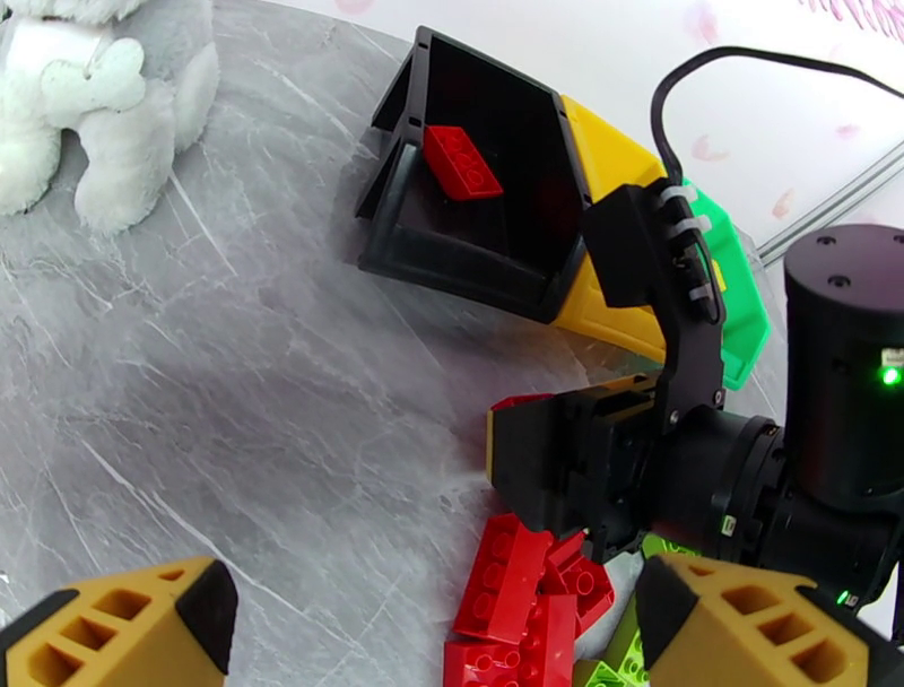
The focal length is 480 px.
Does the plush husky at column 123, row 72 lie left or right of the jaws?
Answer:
Left for the plush husky at column 123, row 72.
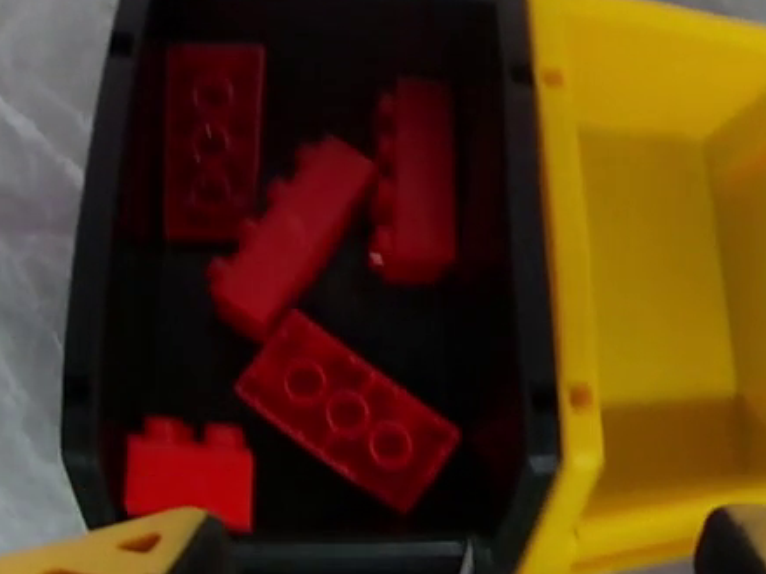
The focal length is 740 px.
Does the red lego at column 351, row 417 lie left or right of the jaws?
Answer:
Left for the red lego at column 351, row 417.
